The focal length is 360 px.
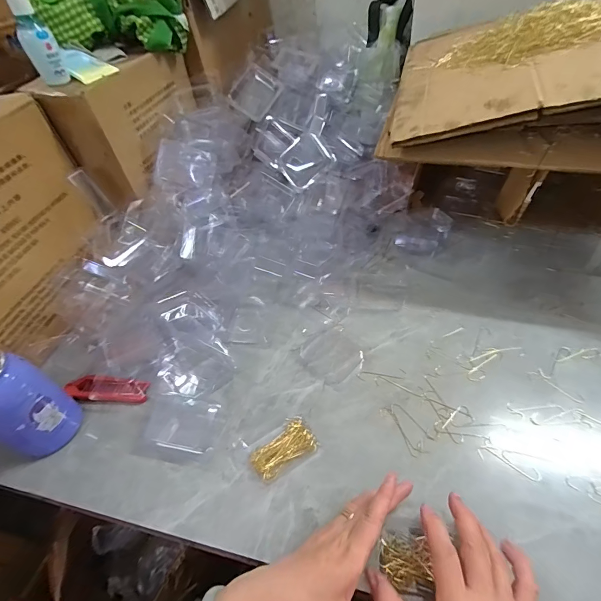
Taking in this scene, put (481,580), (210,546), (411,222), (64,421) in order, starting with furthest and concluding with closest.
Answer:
1. (411,222)
2. (64,421)
3. (210,546)
4. (481,580)

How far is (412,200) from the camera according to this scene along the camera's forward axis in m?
0.717

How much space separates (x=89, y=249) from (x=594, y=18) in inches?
31.77

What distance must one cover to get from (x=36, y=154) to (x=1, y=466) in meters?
0.400

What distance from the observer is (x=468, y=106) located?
17.99 inches

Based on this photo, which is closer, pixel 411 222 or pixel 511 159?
pixel 511 159

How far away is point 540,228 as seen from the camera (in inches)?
25.03

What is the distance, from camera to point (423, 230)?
0.644 metres

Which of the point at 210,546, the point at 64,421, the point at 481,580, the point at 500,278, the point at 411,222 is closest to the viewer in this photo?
the point at 481,580

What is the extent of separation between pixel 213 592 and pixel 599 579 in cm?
33.8

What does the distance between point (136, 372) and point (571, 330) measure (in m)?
0.611

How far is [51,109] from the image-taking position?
0.516 meters

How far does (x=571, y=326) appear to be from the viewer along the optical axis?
1.594 ft

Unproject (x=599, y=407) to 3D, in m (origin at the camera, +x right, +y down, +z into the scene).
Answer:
(0.360, 0.129, 0.404)

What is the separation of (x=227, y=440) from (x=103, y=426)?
0.164m

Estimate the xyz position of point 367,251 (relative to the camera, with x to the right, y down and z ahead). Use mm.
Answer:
(122, -87, 636)

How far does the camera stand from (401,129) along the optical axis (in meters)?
0.486

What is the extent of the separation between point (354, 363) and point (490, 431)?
0.180 meters

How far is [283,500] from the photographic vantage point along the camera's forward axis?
1.222 feet

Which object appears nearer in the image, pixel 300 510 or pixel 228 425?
pixel 300 510

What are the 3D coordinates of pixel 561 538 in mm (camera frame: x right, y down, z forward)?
(250, 228, 320)

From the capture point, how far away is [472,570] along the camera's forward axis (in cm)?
27.1

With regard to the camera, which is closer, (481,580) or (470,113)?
(481,580)
